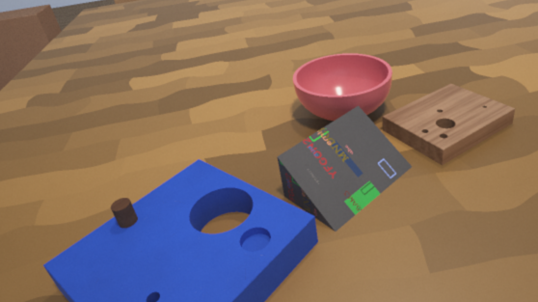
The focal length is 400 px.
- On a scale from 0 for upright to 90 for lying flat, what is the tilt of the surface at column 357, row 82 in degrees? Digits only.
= 40
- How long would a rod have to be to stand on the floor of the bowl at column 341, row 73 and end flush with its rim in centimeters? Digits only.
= 4.4
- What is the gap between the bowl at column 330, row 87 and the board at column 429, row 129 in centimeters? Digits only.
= 1.3
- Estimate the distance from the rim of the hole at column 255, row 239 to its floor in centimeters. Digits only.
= 0.7
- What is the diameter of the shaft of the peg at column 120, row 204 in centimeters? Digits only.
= 1.5
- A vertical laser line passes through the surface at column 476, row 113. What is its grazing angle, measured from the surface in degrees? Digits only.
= 90
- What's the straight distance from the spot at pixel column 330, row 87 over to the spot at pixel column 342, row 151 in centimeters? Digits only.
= 15.8
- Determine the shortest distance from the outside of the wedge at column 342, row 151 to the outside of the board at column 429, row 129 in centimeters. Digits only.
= 2.2
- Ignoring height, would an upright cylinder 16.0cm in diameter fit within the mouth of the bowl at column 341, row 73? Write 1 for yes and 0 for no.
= 0
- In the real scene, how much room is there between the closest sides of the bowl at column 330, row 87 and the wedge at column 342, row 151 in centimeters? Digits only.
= 1.4
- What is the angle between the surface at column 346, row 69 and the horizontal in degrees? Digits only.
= 72
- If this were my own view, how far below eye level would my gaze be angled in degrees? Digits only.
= 35
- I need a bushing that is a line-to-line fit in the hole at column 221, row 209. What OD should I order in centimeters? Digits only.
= 5.1
